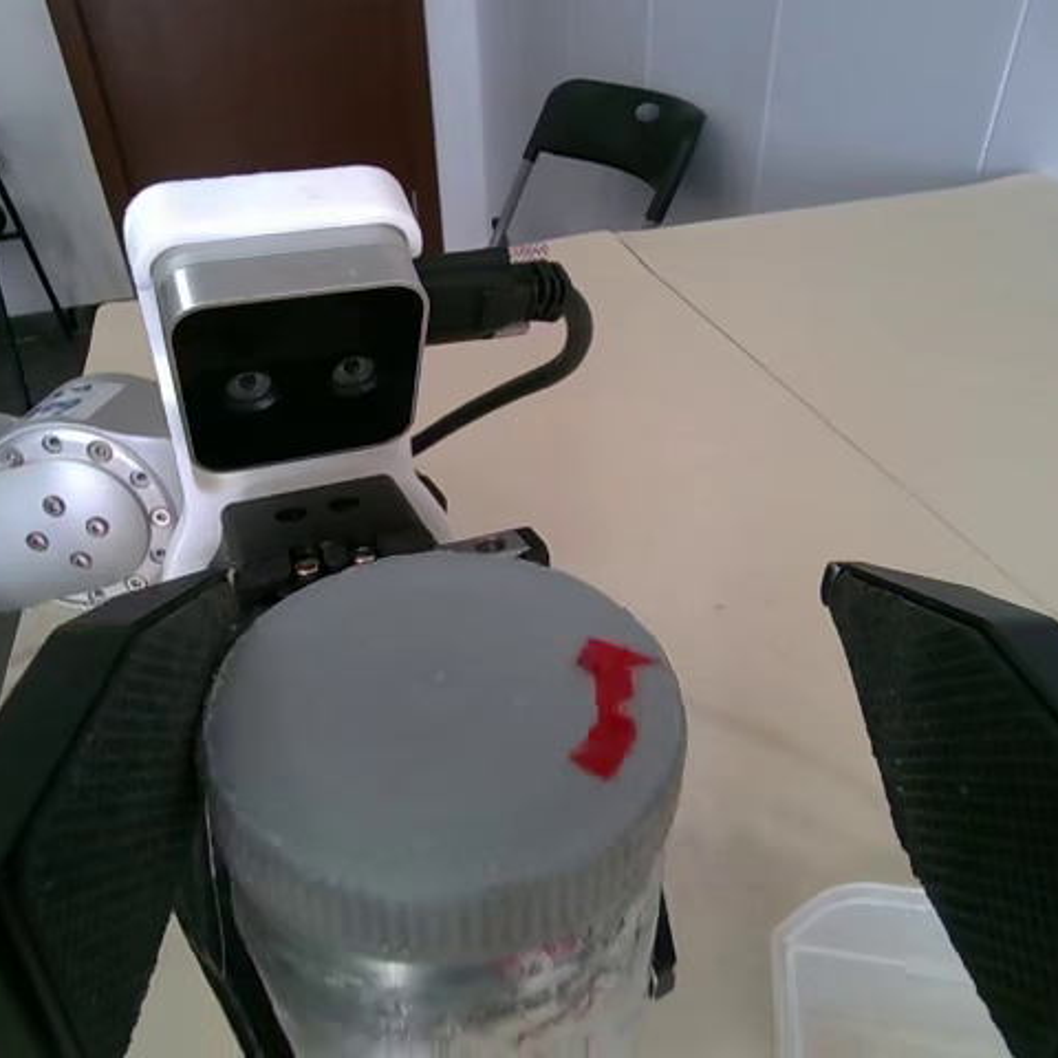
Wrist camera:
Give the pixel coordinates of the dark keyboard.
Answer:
No dark keyboard in view
